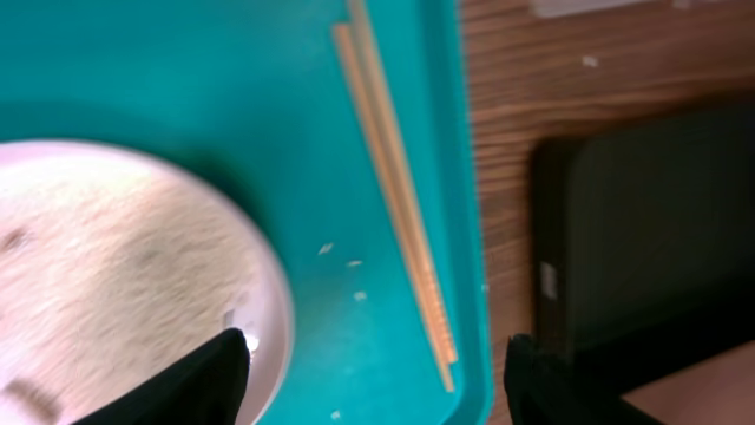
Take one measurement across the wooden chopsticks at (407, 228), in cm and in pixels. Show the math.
Real size ≈ 24.6 cm
Edge pixels: (350, 21), (453, 390)
Size in pixels = sqrt((453 - 350)^2 + (390 - 21)^2) = 383 px
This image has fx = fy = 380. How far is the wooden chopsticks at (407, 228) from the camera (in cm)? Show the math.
Depth = focal length * real size / size in pixels = 380 * 24.6 / 383 = 24.4 cm
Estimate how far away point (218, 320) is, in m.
0.206
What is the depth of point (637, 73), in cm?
25.3
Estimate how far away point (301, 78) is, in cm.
19.5
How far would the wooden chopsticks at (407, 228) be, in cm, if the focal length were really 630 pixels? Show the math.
Depth = focal length * real size / size in pixels = 630 * 24.6 / 383 = 40.5 cm
